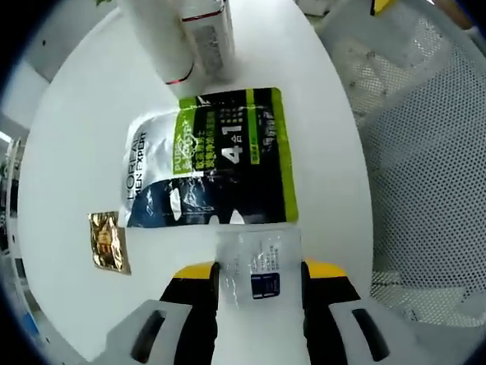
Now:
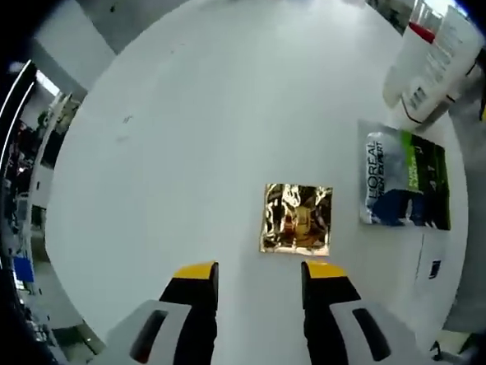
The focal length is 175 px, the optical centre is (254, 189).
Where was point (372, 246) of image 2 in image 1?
[139, 250]
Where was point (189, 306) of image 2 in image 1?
on the gripper
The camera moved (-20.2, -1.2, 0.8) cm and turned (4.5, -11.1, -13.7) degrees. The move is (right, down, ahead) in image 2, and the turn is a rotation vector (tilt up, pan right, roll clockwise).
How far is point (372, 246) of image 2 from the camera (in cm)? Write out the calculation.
Match in image 1: (139, 250)
Lens distortion: too large to triangulate
Depth by eye ~ 13.3 cm
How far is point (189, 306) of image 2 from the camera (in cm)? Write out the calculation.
Match in image 1: it moves with the camera, so can't triangulate
Depth by eye ~ 6.0 cm
